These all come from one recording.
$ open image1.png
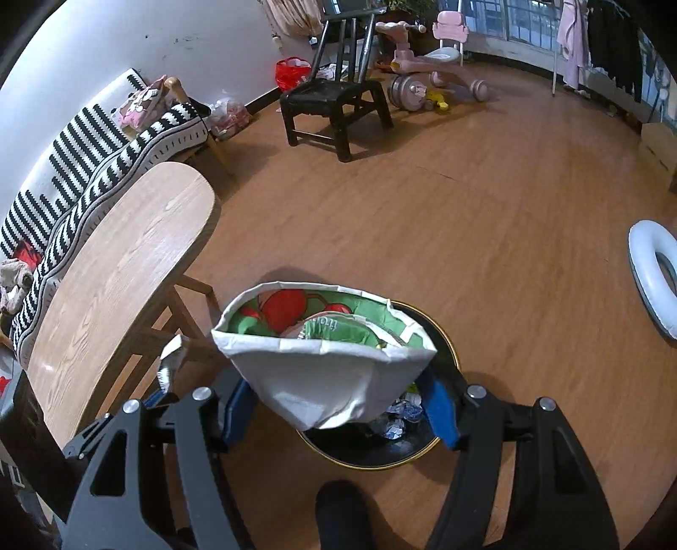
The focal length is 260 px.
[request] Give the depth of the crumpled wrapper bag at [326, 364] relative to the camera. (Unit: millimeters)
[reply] 74 mm.
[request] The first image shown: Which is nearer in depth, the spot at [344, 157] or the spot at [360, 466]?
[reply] The spot at [360, 466].
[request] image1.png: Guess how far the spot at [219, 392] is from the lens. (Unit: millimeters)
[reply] 77 mm.
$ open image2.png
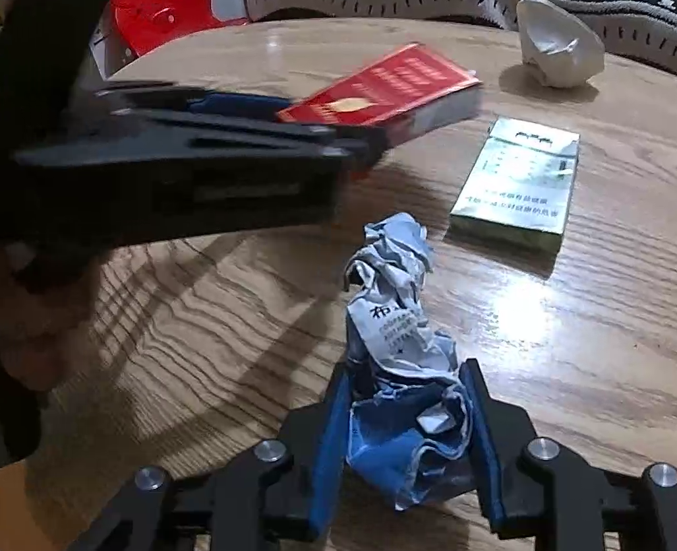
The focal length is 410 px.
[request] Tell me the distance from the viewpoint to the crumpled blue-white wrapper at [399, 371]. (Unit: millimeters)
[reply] 104 mm.
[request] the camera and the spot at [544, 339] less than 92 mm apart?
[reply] No.
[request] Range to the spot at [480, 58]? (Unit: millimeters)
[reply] 323 mm.
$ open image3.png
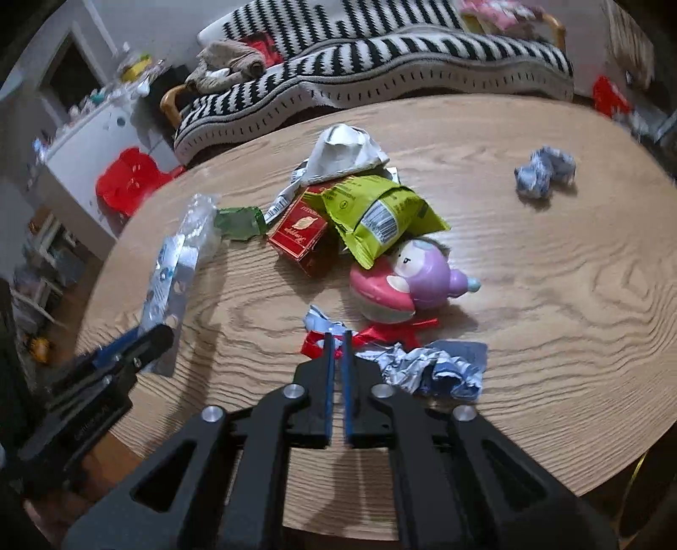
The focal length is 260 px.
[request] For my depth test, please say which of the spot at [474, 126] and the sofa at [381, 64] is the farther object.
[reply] The sofa at [381, 64].
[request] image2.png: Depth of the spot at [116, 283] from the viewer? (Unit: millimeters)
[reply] 218 mm.
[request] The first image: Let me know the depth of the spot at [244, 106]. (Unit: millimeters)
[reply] 1582 mm.
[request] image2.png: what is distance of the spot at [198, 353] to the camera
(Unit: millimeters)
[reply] 178 mm.
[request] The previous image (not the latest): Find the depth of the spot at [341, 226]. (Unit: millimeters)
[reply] 211 mm.
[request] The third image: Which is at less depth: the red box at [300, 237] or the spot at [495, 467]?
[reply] The spot at [495, 467].
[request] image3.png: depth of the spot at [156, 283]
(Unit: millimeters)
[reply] 164 mm.
